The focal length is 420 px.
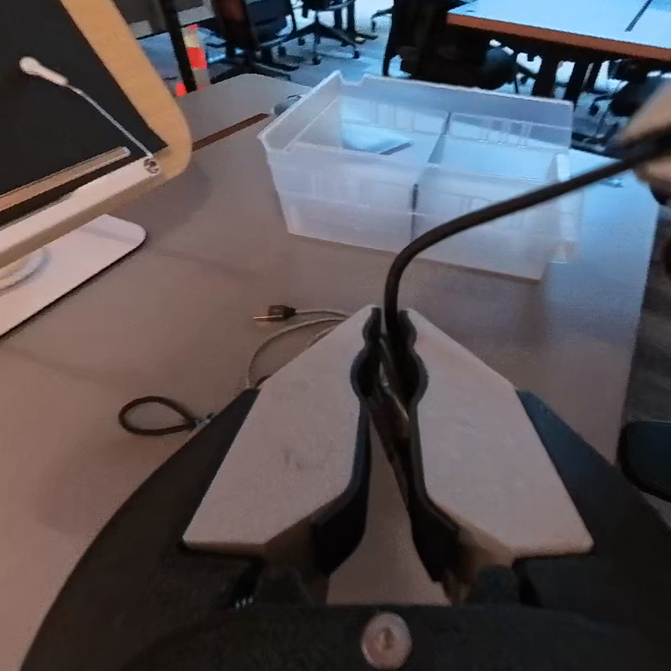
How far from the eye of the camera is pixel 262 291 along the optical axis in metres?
0.397

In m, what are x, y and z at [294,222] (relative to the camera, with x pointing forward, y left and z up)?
(0.448, 0.037, 0.116)

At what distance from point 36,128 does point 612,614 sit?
0.415 metres

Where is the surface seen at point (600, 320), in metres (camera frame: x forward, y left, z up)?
(0.350, -0.243, 0.013)

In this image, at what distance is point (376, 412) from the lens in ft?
0.616

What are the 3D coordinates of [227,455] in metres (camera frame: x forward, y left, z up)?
(0.082, 0.019, -0.023)

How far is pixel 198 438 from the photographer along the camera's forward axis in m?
0.086

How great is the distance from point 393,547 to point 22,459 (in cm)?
23.9

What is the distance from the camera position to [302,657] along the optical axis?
0.158ft

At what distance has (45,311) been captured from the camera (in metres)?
0.389

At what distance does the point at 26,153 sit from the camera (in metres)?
0.326

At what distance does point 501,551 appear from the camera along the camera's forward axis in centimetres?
5.9

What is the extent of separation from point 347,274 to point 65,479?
0.266m

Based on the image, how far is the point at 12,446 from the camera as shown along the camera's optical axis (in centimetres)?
29.8

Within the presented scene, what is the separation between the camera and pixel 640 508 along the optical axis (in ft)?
0.203
